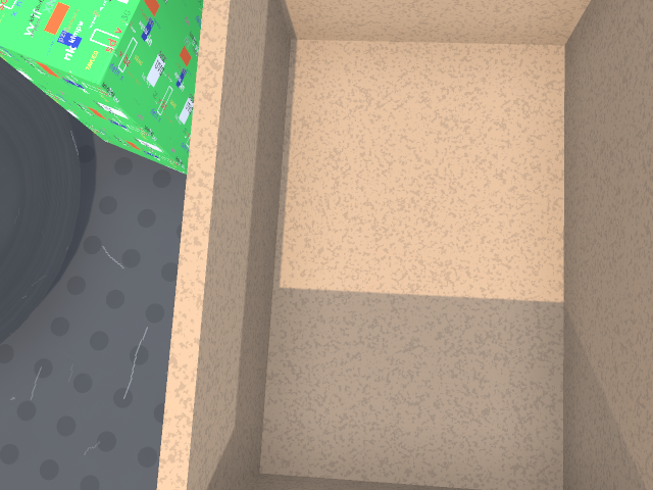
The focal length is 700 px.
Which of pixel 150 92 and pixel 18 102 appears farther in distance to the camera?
pixel 18 102

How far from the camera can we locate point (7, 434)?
43.6cm

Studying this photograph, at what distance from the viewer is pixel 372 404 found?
1.376 ft

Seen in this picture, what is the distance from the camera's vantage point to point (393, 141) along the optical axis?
0.45m

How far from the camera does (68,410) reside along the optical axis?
0.44 m

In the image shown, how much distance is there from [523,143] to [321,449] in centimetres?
22.7

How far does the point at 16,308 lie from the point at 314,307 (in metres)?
0.18

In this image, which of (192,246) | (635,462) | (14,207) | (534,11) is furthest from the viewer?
(14,207)

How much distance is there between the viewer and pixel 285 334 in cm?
43.1

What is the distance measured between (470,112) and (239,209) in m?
0.19

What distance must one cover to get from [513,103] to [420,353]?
16.9 centimetres

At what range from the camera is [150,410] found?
0.43m

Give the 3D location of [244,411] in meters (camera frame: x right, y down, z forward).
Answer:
(-0.043, 0.087, 0.361)

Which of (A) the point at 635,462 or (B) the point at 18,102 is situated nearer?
(A) the point at 635,462

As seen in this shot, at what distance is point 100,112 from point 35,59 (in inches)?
2.41

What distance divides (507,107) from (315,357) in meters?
0.20

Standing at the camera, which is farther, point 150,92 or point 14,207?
point 14,207

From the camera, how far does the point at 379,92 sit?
0.45 meters

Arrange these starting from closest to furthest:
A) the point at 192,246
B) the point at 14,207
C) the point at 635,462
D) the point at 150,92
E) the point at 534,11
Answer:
the point at 192,246 < the point at 635,462 < the point at 150,92 < the point at 534,11 < the point at 14,207

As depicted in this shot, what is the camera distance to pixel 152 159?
0.46 meters

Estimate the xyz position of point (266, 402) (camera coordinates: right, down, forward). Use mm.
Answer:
(-36, 96, 424)

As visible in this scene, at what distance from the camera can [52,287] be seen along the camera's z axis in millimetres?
450

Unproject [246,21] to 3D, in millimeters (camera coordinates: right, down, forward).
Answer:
(-37, -103, 322)
